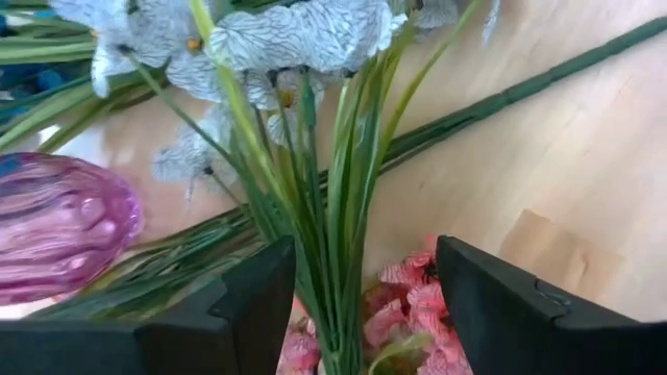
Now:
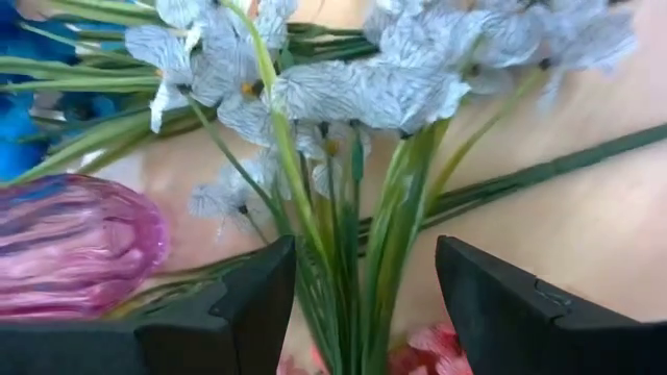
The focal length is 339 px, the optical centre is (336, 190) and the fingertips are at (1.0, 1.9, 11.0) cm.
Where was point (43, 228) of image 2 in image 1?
[4, 206]
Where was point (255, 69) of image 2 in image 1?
[195, 22]
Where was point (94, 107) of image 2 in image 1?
[41, 82]
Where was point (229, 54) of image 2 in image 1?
[168, 10]
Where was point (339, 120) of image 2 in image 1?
[286, 67]
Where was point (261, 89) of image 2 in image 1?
[202, 42]
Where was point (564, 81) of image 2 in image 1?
[503, 5]
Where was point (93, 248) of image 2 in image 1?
[63, 223]
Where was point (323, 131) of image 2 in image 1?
[272, 80]
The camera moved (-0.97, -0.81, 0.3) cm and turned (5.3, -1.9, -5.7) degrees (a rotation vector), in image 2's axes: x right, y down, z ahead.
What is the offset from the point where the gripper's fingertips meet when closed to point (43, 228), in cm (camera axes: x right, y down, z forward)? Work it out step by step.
Same point in image 1: (4, 206)
Lens distortion: small
Corrected for the turn = (4, 206) rotated by (-5.3, 1.9, 5.7) degrees = (23, 205)
Shift in y = 205 − 228 = -23 px
Pixels from centre = 205 − 190 = 15 px
Depth = (focal length × move down − pixels from centre × move ahead) / shift = (339 × (-0.81) − 15 × 0.3) / (-23) = (-274.59 − 4.5) / (-23) = -279.09 / (-23) = 12.1 cm
Right of the camera ≈ -10.6 cm
Down from the camera ≈ 1.4 cm
From the fingertips = (right, down, depth) − fingertips = (-10.6, 1.4, 12.1) − (1.0, 1.9, 11.0) = (-11.6, -0.5, 1.1) cm
Would the fingertips close on that exact spot? no
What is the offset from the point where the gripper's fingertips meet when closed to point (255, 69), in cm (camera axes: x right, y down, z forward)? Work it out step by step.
Same point in image 1: (195, 22)
Lens distortion: small
Corrected for the turn = (195, 22) rotated by (-5.3, 1.9, 5.7) degrees = (228, 49)
Shift in x = 228 − 255 = -27 px
Pixels from centre = 228 − 336 = -108 px
Depth = (focal length × move right − pixels from centre × move ahead) / shift = (339 × (-0.97) − (-108) × 0.3) / (-27) = (-328.83 − (-32.4)) / (-27) = -296.43 / (-27) = 11.0 cm
Right of the camera = (x − centre x) × depth / focal length = (255 − 336) × 11.0 / 339 = -2.6 cm
Down from the camera = (y − centre y) × depth / focal length = (69 − 190) × 11.0 / 339 = -3.9 cm
From the fingertips = (right, down, depth) − fingertips = (-2.6, -3.9, 11.0) − (1.0, 1.9, 11.0) = (-3.6, -5.8, 0.0) cm
Would the fingertips close on that exact spot? no
